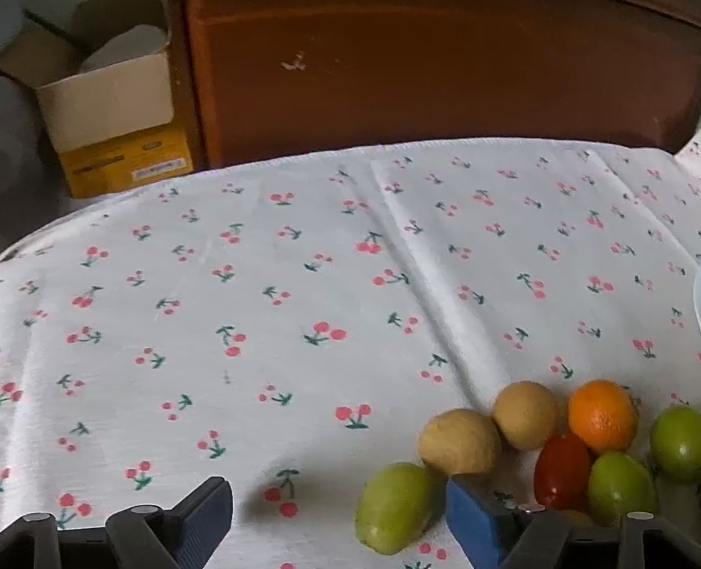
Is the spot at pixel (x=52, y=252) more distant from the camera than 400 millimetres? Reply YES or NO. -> NO
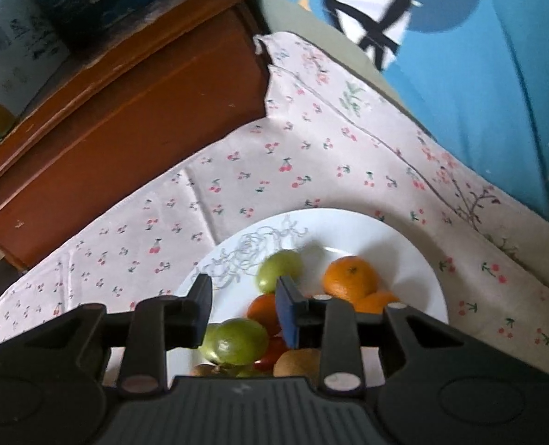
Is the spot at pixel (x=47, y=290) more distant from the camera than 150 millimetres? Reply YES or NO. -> YES
